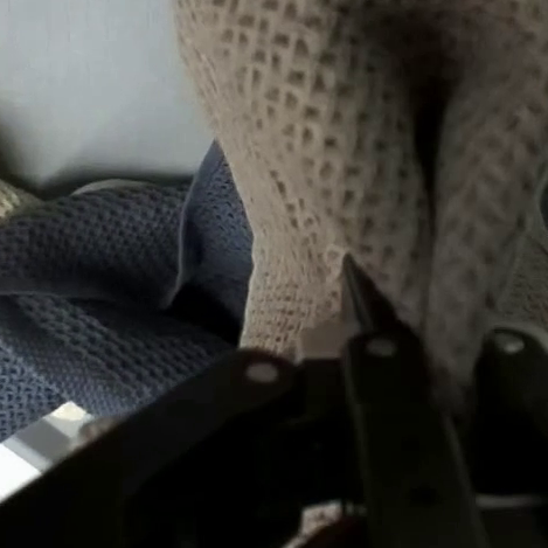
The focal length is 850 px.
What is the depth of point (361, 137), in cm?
13.4
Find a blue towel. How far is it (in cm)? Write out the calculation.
Pixel: (78, 310)
Opposite edges: (10, 218), (70, 400)
Apparent span = sqrt((70 - 10)^2 + (400 - 218)^2) = 192 px
True span ≈ 7.6 cm
Distance from the camera = focal length * true span / apparent span = 850 * 7.6 / 192 = 33.6 cm
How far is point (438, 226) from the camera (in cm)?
13.3
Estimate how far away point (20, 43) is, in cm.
34.7
